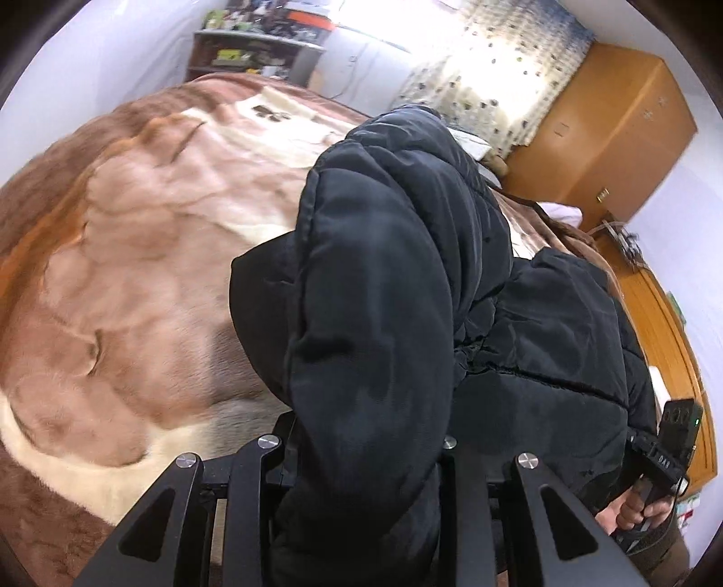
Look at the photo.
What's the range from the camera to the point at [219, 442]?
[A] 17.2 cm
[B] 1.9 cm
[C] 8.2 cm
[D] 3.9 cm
[A] 17.2 cm
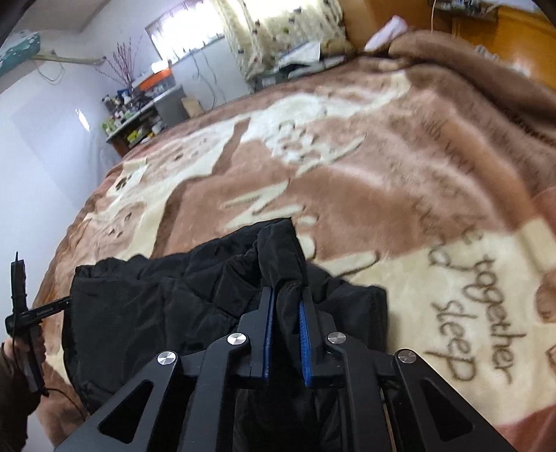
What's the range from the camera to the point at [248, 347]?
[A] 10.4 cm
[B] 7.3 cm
[B] 7.3 cm
